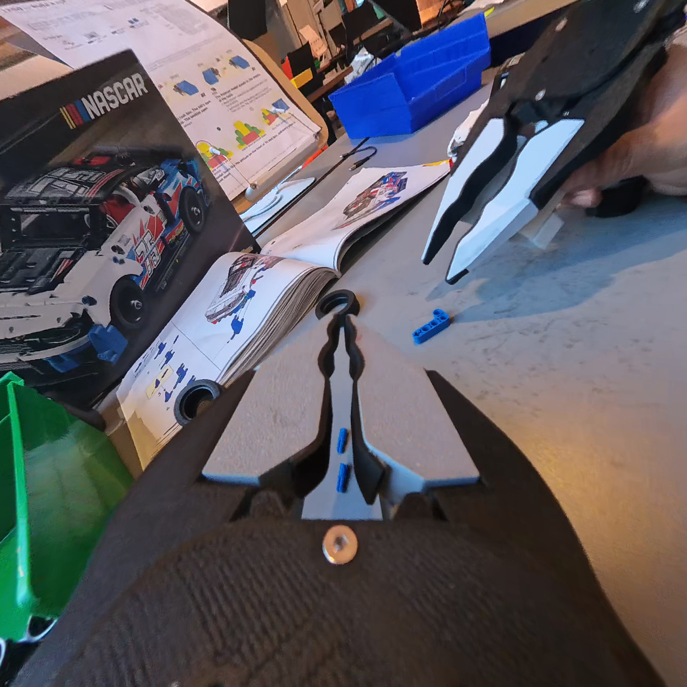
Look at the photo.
1. Which is the more faraway one, the shiny green bin at x=44, y=502 or the blue l-shaped beam at x=430, y=327?
the blue l-shaped beam
2. camera to the dark set box at x=93, y=208 distance pls
Give it in m.
0.327 meters
3. How far away does point x=180, y=482 sit from the point where this was shot? Give it in m.
0.063 meters
